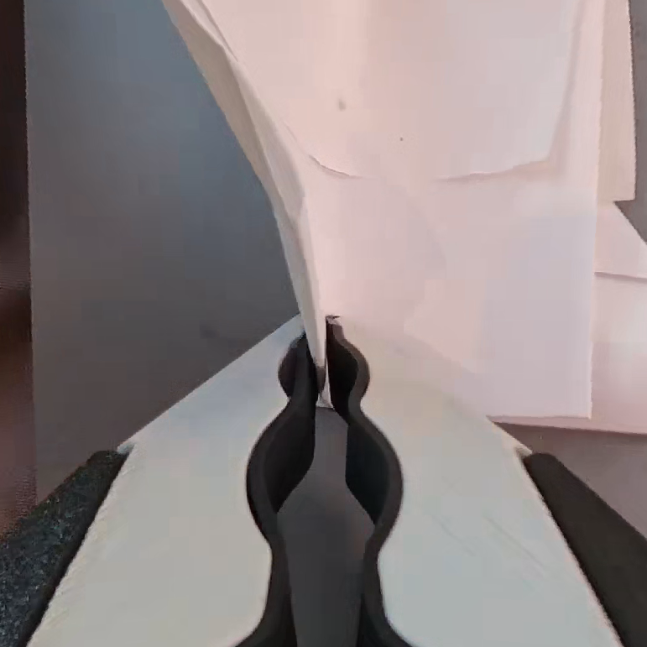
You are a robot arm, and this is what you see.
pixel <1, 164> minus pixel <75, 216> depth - 0.038 metres
